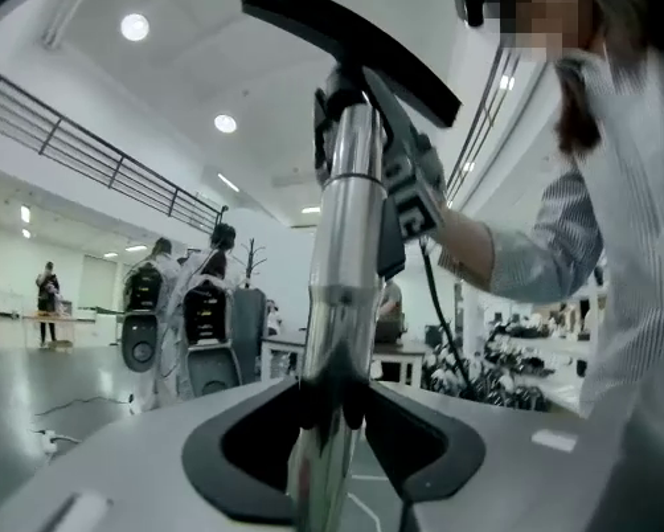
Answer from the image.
Which object lies further away from the lens, pixel (285, 347) or pixel (176, 139)? pixel (176, 139)
From where the camera sits, does pixel (417, 376) lie nearer than pixel (236, 215)? yes
What depth does the camera see pixel (208, 113) at? roughly 3.90 meters
